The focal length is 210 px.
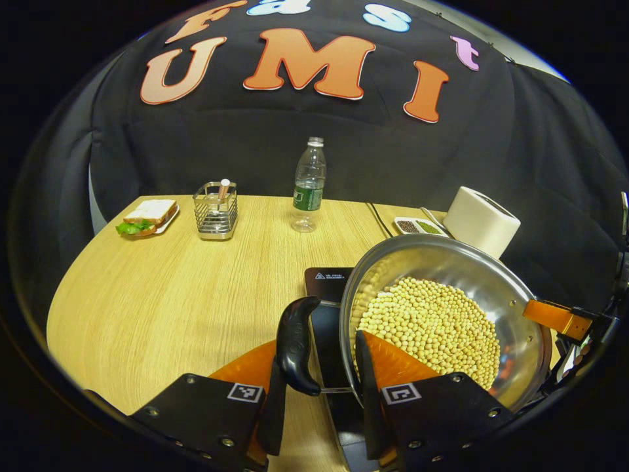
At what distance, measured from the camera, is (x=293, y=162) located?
0.653 metres

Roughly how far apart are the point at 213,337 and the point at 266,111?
65.9 centimetres

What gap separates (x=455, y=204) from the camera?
0.552 metres

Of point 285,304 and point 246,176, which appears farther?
point 246,176

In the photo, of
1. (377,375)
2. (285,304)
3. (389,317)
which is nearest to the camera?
(377,375)

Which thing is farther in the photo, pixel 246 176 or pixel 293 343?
pixel 246 176

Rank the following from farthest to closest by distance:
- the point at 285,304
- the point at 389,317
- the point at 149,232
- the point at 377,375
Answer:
the point at 149,232
the point at 285,304
the point at 389,317
the point at 377,375

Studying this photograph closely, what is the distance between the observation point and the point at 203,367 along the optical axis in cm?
17.8

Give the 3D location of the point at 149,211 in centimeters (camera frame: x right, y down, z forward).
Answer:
(-39.3, -6.9, 38.2)

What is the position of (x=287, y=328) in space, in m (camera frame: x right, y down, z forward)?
(-0.017, 0.064, 0.116)

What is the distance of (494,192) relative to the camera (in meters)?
0.791

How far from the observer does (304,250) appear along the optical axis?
417mm

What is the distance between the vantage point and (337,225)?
1.738 feet

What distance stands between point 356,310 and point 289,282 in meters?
0.186

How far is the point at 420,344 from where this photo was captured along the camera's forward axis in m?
0.158

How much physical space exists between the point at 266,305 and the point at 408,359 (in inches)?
9.28

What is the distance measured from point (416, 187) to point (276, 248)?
0.651 meters

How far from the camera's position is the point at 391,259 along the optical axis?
0.199 meters

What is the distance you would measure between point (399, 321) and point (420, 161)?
74.0 centimetres

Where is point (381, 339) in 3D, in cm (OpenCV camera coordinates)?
(4.4, 7.9, 11.9)

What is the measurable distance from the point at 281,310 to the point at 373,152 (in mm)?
639

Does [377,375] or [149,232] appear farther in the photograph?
[149,232]

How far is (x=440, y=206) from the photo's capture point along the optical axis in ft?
2.719
